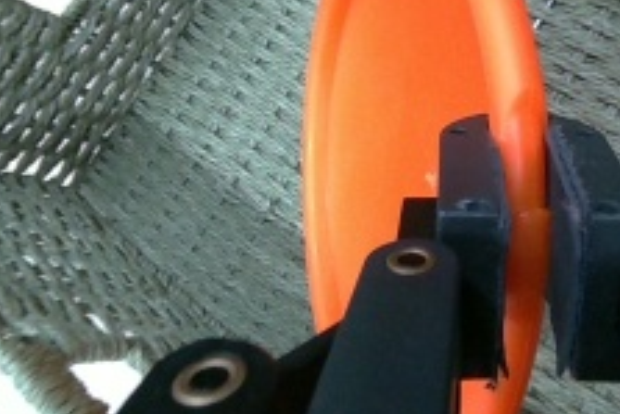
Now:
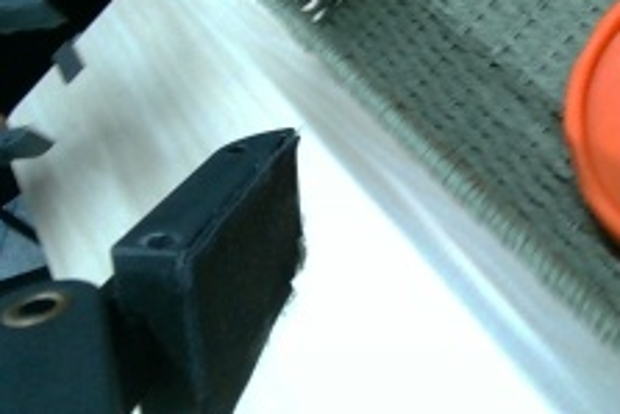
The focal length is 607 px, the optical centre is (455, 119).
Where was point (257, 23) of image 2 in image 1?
hidden
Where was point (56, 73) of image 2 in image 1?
out of view
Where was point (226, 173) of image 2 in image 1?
on the gripper
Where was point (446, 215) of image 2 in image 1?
hidden
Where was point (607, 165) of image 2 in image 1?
hidden
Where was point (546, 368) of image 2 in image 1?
out of view
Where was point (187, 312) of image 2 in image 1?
on the gripper
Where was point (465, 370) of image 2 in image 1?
out of view
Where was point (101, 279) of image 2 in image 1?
out of view
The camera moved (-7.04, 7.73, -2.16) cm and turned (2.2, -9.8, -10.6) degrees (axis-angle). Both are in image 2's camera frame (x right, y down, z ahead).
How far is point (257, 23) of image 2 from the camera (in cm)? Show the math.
Match in image 1: hidden, so can't triangulate
Depth ≈ 43.4 cm
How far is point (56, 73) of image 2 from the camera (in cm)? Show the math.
Match in image 1: out of view, so can't triangulate
Depth ≈ 52.6 cm
